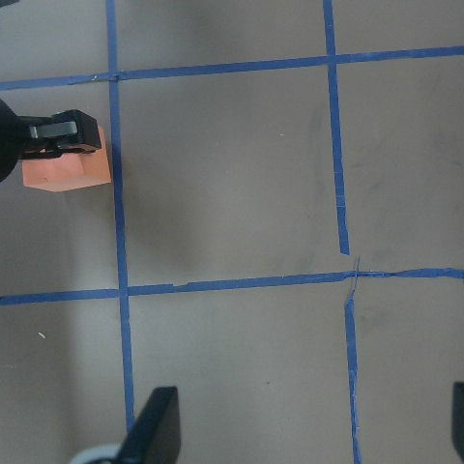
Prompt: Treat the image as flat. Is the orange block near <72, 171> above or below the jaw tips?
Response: Above.

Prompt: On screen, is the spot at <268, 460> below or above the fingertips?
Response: Below.

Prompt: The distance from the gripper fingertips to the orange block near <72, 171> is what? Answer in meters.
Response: Roughly 0.359 m.

